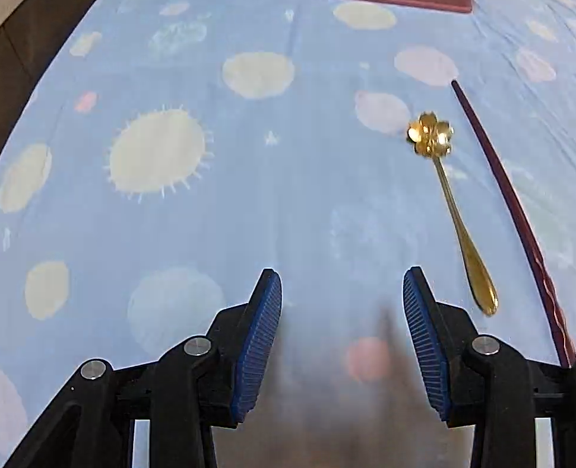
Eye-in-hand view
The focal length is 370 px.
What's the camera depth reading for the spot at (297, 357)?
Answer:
0.151 metres
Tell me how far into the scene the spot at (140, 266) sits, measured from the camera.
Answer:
0.173 metres
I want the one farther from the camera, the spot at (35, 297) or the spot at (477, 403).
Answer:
the spot at (35, 297)
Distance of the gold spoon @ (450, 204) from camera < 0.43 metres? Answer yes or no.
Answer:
yes
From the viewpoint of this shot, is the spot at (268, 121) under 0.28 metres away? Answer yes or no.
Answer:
yes
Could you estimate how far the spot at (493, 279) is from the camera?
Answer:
0.159 metres
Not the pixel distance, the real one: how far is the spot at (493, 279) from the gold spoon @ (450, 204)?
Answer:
0.047 metres
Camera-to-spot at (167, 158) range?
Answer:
0.201 metres
